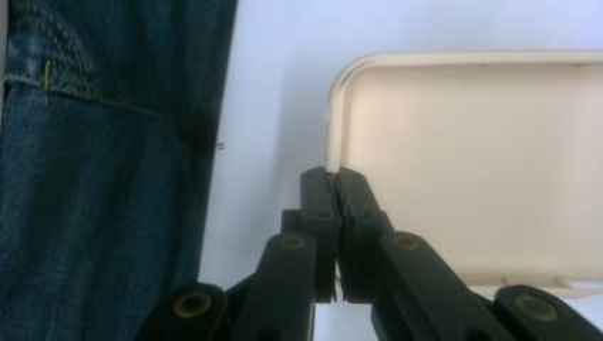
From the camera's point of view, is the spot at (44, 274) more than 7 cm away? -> Yes.
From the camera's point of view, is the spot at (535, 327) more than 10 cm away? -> No.
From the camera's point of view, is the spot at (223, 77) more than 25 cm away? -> No.
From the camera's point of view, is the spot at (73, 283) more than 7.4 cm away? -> Yes.
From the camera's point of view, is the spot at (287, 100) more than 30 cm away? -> No.
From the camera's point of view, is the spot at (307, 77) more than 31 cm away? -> No.
